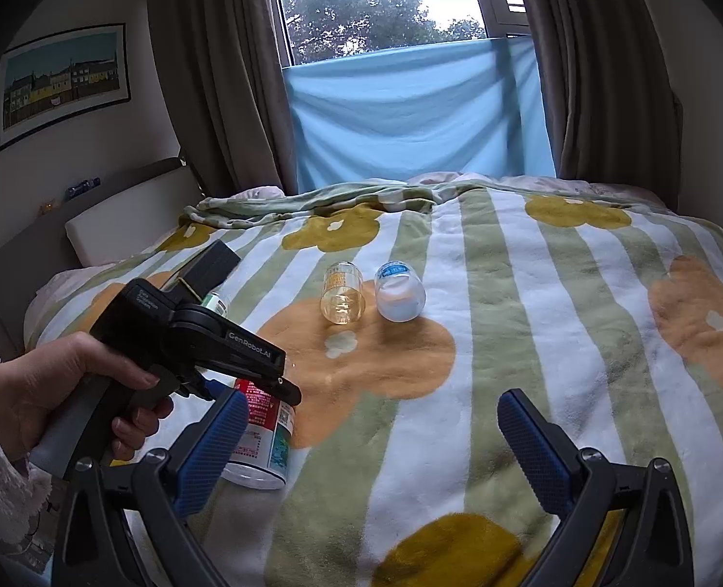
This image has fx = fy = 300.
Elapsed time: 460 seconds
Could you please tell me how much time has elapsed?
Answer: The elapsed time is 460 seconds.
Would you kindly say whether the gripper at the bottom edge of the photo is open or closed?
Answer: The gripper at the bottom edge is open.
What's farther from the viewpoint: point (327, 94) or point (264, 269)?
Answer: Point (327, 94), I'd say.
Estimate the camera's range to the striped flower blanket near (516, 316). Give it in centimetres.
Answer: Roughly 33.4 cm.
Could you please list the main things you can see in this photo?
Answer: There is a bed with a patterned blanket, several bottles or containers, a hand holding a black gripper device, dark curtains, a window partly covered by blue cloth, and a framed picture on the wall.
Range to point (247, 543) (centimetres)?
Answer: Maybe 16.2 cm.
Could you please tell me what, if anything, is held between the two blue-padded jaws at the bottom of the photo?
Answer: Nothing appears to be held between the two blue-padded jaws.
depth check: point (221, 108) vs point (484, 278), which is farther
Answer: It would be point (221, 108).
